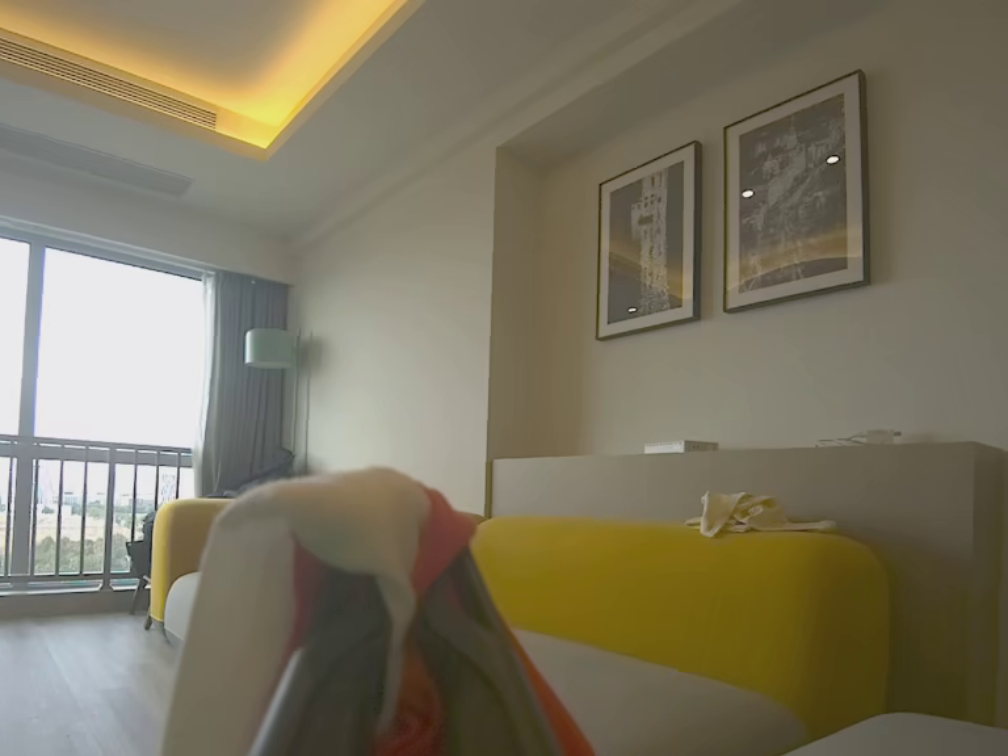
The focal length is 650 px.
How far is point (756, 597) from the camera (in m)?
1.259
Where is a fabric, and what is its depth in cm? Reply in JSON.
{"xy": [236, 454], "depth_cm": 353.1}
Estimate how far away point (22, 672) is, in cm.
221.1
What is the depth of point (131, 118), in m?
2.645
